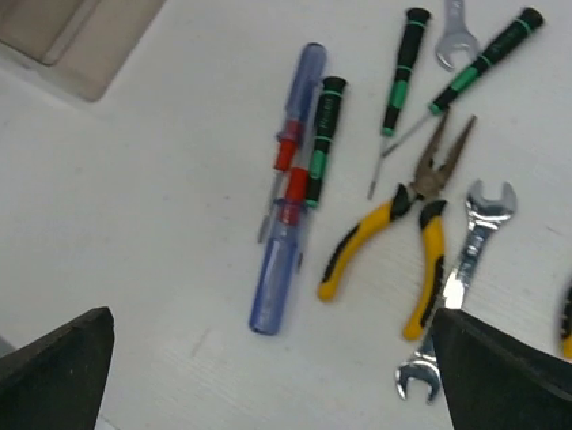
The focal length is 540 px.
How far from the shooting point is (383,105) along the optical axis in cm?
40.0

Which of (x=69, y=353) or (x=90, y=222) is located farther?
(x=90, y=222)

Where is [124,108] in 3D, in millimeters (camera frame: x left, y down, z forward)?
(136, -89, 450)

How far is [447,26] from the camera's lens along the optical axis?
406 mm

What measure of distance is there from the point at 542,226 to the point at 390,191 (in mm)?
102

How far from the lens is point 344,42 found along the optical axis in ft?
1.384

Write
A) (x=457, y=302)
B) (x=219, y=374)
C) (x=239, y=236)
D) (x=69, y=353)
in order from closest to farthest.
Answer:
(x=69, y=353) < (x=457, y=302) < (x=219, y=374) < (x=239, y=236)

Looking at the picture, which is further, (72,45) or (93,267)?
(72,45)

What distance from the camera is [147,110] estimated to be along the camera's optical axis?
17.50 inches

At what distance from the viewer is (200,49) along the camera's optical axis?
1.474 ft

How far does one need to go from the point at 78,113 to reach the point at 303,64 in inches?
7.88

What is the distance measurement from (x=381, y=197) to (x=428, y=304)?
0.083 metres

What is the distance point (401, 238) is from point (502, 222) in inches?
2.62

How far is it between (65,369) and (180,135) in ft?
1.091

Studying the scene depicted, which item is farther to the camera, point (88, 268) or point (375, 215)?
point (88, 268)

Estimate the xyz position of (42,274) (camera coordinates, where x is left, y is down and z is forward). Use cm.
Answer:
(19.6, 4.8, 42.4)

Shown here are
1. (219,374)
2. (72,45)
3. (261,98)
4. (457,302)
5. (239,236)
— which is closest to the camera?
(457,302)

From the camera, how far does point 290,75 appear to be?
0.424 meters

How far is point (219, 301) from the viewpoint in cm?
38.6

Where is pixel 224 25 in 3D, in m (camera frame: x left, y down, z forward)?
(0.051, -0.157, 0.451)

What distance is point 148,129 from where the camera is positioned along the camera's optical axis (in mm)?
439

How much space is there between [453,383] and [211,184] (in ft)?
1.005

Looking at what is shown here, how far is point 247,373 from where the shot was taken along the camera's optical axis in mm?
367
